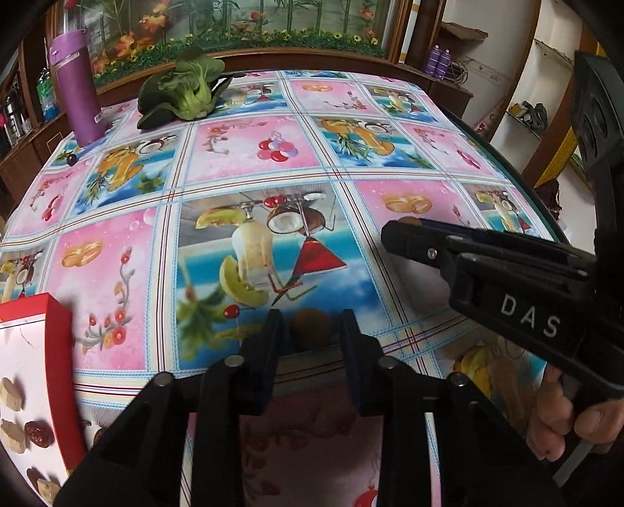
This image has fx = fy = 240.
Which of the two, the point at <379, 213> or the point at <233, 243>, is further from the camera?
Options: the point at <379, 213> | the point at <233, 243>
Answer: the point at <379, 213>
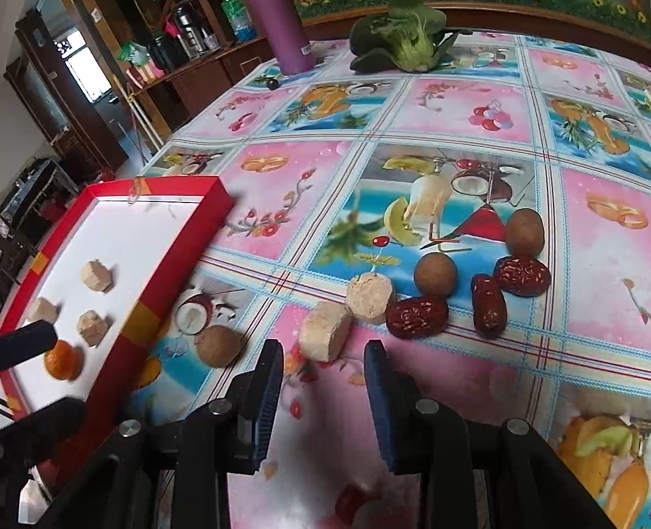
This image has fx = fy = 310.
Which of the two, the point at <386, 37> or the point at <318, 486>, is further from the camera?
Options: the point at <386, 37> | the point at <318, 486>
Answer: the point at <386, 37>
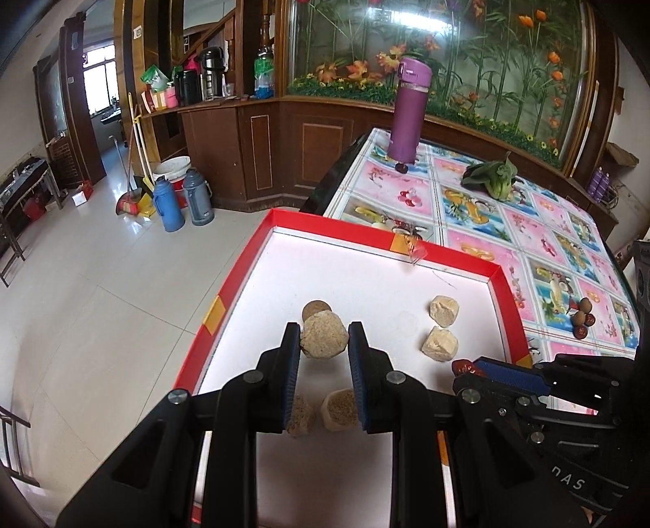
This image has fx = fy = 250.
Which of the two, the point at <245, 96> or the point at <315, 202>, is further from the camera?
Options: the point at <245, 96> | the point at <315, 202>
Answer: the point at <245, 96>
